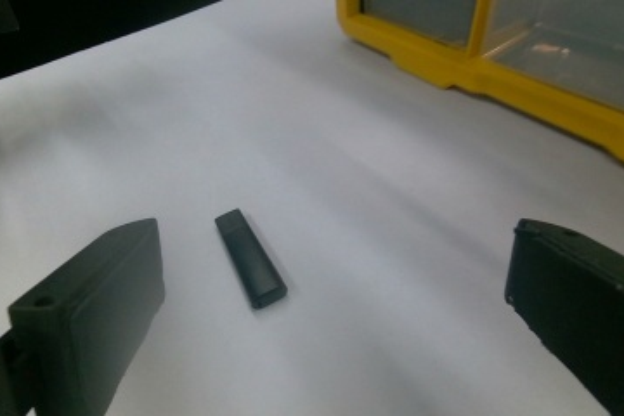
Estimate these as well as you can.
I'm about to grab the stick at (250, 259). How wide is it?
0.7 in
